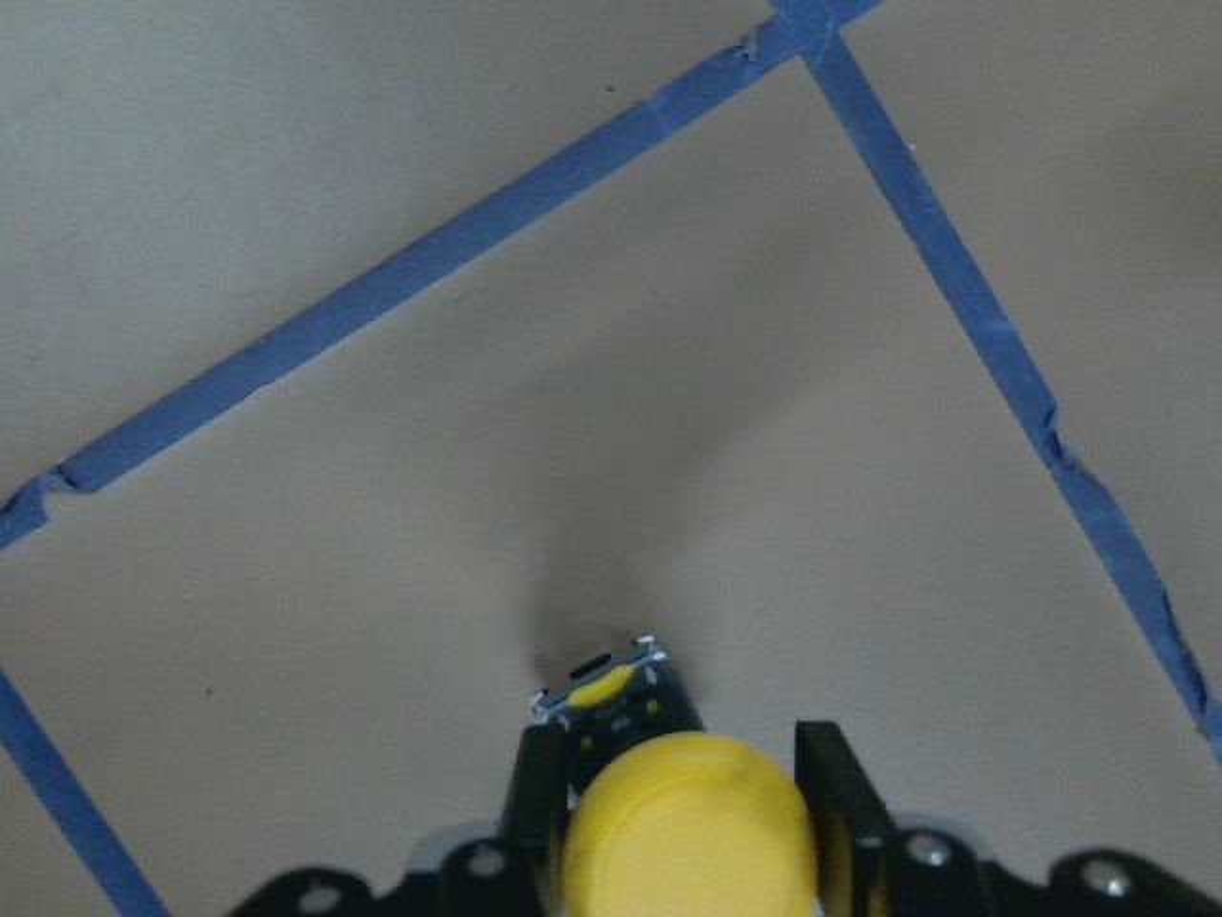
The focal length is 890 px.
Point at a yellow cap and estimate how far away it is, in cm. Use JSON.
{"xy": [690, 826], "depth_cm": 13.7}
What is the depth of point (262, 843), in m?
0.21
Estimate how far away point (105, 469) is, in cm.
20.6
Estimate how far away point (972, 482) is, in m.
0.21
